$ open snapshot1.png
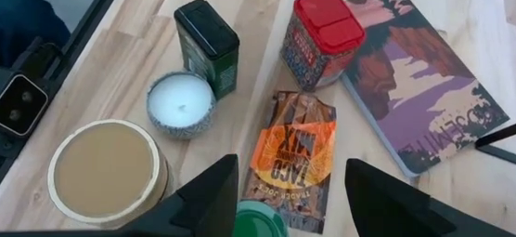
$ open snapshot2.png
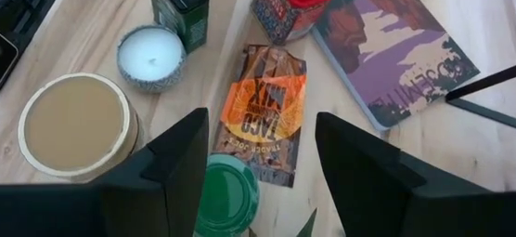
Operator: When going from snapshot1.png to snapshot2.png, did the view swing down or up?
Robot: Down
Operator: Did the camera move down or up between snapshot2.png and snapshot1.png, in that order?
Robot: Up
